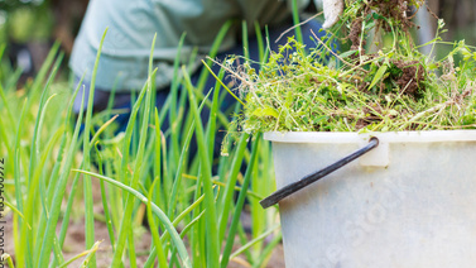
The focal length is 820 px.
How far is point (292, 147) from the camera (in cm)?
95.0
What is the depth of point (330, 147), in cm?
91.4
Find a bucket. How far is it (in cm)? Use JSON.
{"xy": [398, 213], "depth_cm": 90.4}
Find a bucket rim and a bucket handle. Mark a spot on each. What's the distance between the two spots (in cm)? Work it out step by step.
Bucket rim: pixel (400, 135), depth ~ 89.4 cm
Bucket handle: pixel (316, 176), depth ~ 91.1 cm
Difference in the image plane ~ 10.3 cm
Depth difference = 91.1 - 89.4 = 1.7 cm
Straight-line distance = sqrt(difference in the image plane**2 + depth difference**2) = sqrt(10.3**2 + 1.7**2) = 10.4 cm
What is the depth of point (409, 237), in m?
0.91
